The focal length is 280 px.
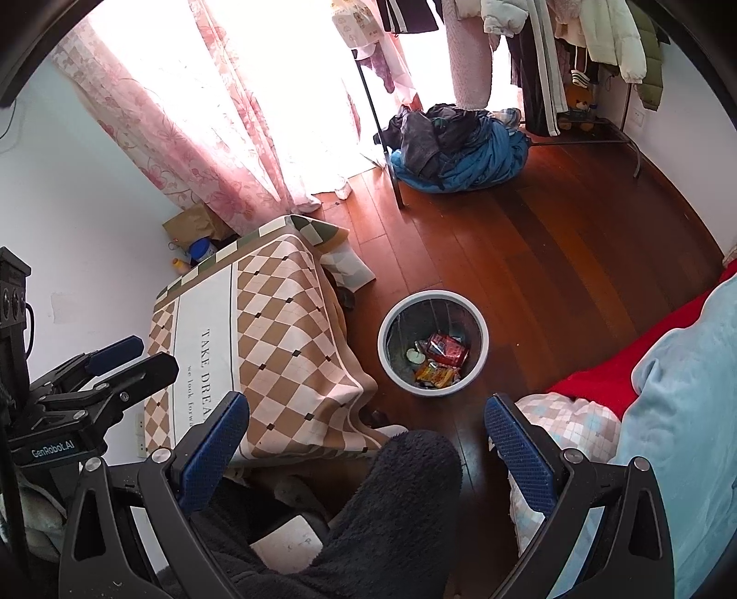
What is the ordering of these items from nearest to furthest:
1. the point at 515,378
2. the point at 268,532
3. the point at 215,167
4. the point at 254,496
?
the point at 268,532
the point at 254,496
the point at 515,378
the point at 215,167

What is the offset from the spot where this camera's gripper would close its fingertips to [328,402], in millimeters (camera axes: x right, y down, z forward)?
(-65, 113, 329)

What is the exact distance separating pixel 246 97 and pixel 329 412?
3.408 ft

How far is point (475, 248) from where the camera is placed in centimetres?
95.4

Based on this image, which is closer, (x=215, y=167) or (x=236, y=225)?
(x=215, y=167)

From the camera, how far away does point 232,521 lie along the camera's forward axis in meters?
0.397

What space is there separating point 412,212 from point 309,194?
51.0 cm

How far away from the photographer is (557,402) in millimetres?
359

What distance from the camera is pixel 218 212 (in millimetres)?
1065

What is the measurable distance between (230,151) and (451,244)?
0.930 m

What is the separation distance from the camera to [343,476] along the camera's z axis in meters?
0.763

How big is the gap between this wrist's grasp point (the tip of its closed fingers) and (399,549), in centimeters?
28.5

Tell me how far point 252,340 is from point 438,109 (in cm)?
111.2

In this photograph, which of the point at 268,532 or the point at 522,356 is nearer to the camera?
the point at 268,532

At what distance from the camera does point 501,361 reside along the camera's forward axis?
77.1 cm

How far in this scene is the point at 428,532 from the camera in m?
0.270

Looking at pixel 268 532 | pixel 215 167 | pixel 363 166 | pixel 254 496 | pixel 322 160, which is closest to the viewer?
pixel 268 532

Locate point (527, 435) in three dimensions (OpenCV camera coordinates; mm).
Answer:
(55, 41, 79)

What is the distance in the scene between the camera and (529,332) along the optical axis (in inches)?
30.40

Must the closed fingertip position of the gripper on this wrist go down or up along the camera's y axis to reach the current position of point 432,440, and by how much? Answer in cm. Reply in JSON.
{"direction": "down", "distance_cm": 14.2}

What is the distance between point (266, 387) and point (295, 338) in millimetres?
106

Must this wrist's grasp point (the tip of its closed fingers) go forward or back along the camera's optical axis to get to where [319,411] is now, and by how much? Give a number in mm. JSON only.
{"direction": "forward", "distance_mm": 314}

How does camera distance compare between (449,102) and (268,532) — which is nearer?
(268,532)

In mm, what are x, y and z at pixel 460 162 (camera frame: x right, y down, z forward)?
(357, -572, 928)

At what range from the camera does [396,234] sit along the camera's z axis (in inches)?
42.81

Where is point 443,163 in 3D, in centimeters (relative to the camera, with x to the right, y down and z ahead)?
(28.6, -55.2, 91.7)

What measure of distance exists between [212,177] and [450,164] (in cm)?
94.3
